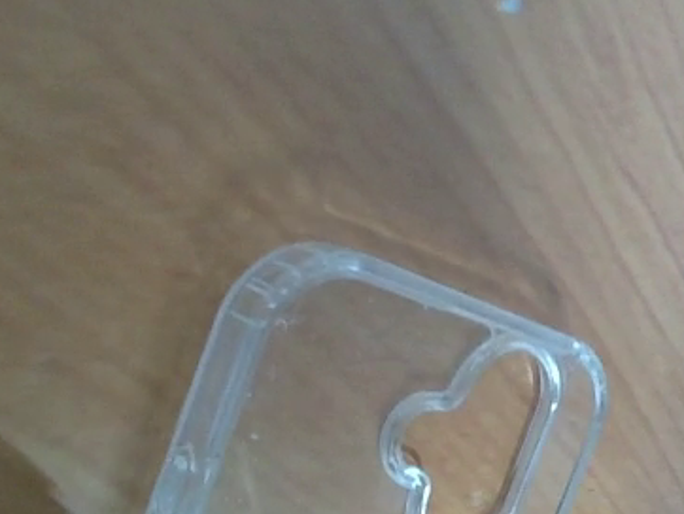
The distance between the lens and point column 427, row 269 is 11.8 centimeters.
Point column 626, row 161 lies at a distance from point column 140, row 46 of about 9.3 centimeters.
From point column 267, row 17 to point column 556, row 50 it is 5.3 centimeters.
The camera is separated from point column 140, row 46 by 8.8 centimeters.
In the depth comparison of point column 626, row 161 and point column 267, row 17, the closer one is point column 267, row 17.
